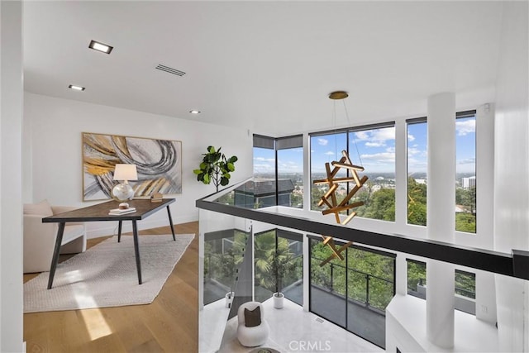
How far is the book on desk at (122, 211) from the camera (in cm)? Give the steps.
Opposite edges: (108, 212), (136, 210)
Real size ≈ 31.5 cm
Size in the image = √((136 − 108)² + (212 − 210)²) = 28 px
Focal length ≈ 230 px
Depth = focal length × real size ÷ size in the image = 230 × 31.5 ÷ 28 = 258.8 cm
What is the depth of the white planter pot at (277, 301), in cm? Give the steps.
Opposite edges: (278, 292), (278, 309)
Real size ≈ 37.9 cm
Size in the image = 309 − 292 = 17 px
Depth = focal length × real size ÷ size in the image = 230 × 37.9 ÷ 17 = 512.8 cm
